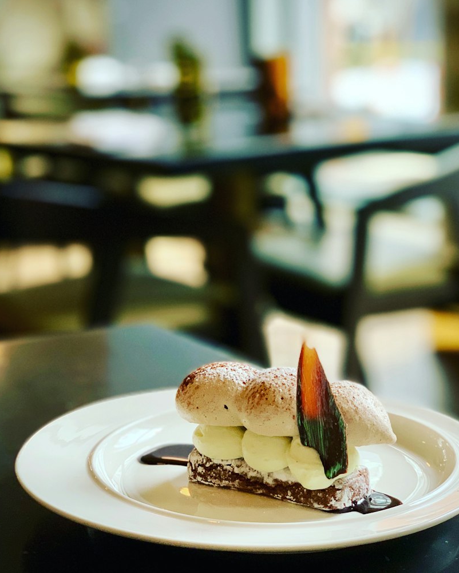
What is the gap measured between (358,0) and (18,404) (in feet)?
15.0

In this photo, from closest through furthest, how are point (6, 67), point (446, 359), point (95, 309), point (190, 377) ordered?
point (190, 377) → point (95, 309) → point (446, 359) → point (6, 67)

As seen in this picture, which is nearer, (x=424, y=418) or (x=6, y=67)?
(x=424, y=418)

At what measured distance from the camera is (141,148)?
96.9 inches

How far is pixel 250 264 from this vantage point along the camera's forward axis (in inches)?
88.2

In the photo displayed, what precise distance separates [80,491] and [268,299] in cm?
191

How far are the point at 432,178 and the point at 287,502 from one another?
66.4 inches

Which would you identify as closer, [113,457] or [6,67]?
[113,457]

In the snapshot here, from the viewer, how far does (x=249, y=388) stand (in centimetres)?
57

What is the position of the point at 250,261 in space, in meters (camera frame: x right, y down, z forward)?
(0.05, -0.07, 2.23)

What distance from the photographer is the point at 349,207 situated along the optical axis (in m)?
4.07

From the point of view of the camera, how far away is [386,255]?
239 centimetres

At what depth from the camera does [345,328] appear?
84.7 inches

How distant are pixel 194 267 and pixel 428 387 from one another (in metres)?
2.30

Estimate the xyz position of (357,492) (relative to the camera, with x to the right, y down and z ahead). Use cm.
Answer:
(8, 14, 57)

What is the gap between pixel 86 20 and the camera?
6.31 metres

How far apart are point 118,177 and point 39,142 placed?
0.53 metres

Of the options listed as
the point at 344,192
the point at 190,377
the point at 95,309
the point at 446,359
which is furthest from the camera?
the point at 344,192

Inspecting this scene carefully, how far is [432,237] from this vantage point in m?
3.65

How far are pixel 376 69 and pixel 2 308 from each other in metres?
3.32

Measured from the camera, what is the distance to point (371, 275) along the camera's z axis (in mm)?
2266

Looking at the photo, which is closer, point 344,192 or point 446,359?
point 446,359

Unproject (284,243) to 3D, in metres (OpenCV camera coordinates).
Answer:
(0.16, -0.12, 2.47)
